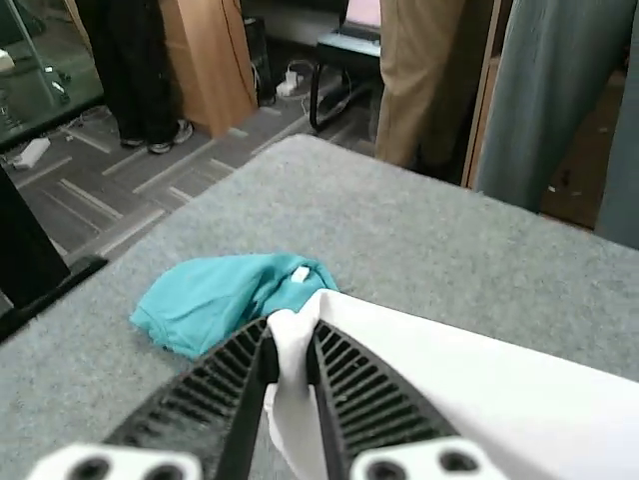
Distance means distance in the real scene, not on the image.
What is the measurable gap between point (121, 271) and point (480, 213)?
0.438 m

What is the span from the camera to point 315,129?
205.4 cm

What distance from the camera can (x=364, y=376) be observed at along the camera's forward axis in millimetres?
100

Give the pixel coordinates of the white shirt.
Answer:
(479, 380)

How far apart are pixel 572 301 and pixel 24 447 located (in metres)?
0.539

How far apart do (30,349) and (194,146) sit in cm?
164.6

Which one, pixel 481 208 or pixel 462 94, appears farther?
pixel 462 94

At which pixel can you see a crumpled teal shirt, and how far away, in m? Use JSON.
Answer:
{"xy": [225, 295], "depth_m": 0.449}

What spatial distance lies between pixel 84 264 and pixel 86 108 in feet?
3.568

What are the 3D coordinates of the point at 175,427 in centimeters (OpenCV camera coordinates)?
(-2.4, 3.5, 8.3)

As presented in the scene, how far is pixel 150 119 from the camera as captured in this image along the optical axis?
1.951 meters

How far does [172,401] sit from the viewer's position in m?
0.089

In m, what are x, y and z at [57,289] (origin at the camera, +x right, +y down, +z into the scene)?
(-0.775, 0.167, 1.403)

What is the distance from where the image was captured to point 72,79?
7.343ft

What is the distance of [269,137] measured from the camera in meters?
2.031

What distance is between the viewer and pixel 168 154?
2.001 meters

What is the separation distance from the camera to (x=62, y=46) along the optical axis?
222.5cm

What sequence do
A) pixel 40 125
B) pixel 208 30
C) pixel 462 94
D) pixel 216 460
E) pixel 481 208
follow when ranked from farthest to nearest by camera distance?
pixel 40 125, pixel 208 30, pixel 462 94, pixel 481 208, pixel 216 460

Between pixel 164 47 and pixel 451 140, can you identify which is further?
pixel 164 47
